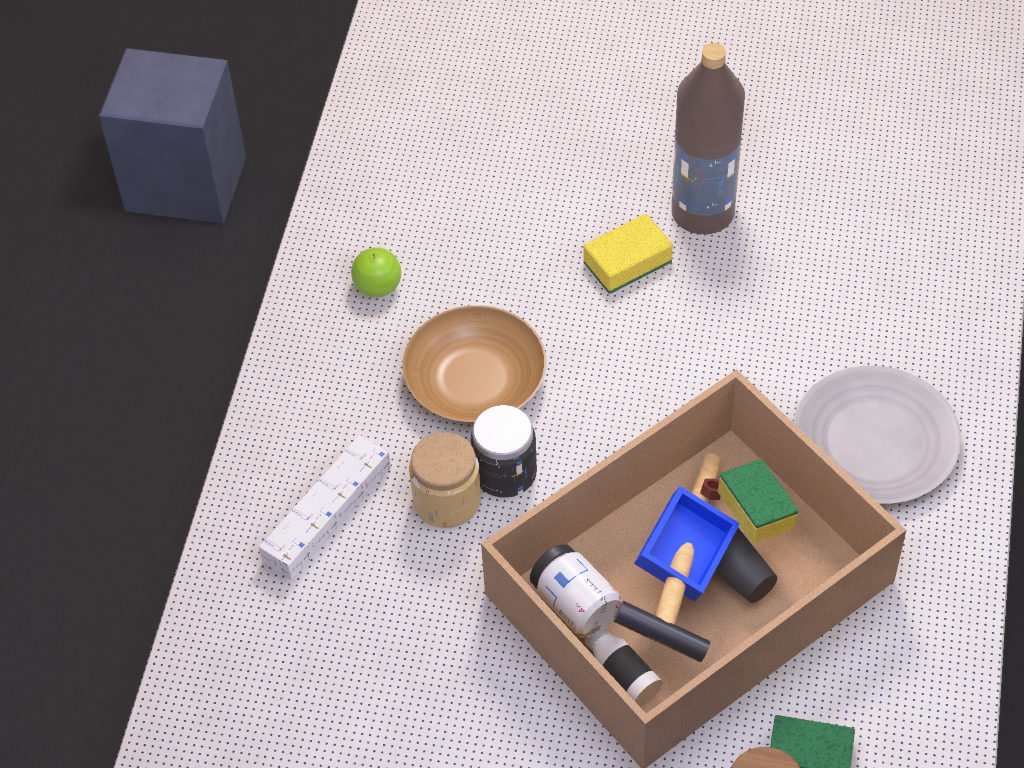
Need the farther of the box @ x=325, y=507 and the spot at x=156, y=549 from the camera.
the spot at x=156, y=549
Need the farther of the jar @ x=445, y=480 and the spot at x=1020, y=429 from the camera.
the spot at x=1020, y=429
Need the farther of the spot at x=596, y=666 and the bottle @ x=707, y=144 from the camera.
the bottle @ x=707, y=144
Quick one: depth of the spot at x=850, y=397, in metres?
2.7 m
